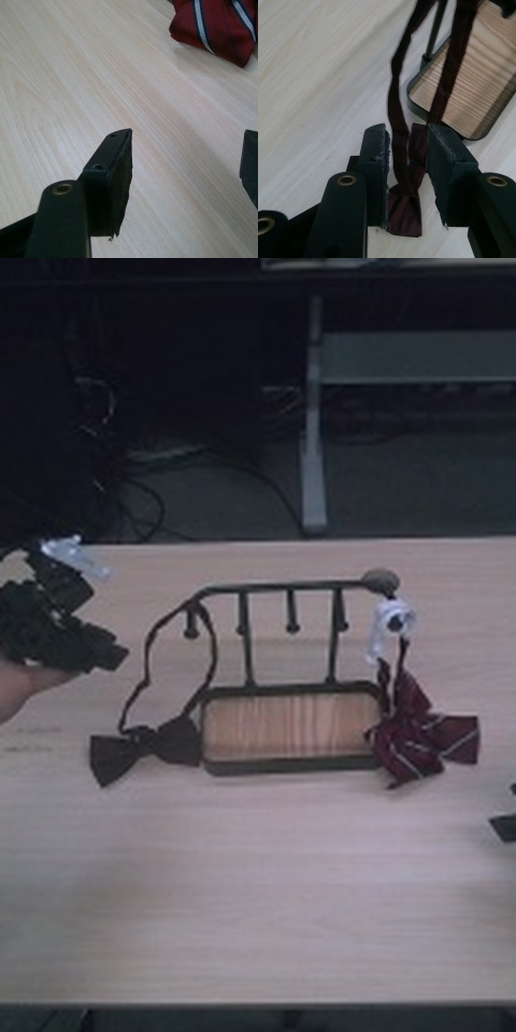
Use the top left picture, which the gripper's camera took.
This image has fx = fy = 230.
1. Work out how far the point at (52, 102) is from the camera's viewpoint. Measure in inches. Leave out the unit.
8.7
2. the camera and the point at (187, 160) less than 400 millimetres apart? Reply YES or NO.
YES
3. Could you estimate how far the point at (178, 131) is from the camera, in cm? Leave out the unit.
17.0
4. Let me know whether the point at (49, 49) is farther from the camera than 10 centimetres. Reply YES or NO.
YES
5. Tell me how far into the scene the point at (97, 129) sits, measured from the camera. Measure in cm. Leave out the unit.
19.5
